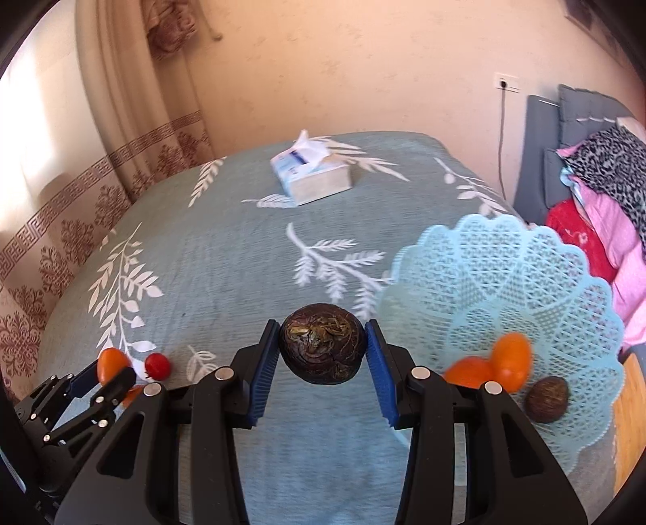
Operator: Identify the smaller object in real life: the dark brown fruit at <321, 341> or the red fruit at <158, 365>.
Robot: red fruit
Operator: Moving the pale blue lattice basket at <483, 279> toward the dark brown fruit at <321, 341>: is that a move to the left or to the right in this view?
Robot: left
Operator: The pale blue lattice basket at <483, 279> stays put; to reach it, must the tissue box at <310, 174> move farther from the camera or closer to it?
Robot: closer
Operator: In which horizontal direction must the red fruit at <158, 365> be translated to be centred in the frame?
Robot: right
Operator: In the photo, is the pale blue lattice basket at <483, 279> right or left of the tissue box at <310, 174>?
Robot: right
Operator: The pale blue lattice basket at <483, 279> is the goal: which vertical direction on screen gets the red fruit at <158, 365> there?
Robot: up
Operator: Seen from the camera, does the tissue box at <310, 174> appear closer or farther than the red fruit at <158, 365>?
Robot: farther
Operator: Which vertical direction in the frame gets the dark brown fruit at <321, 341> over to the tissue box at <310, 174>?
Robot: up
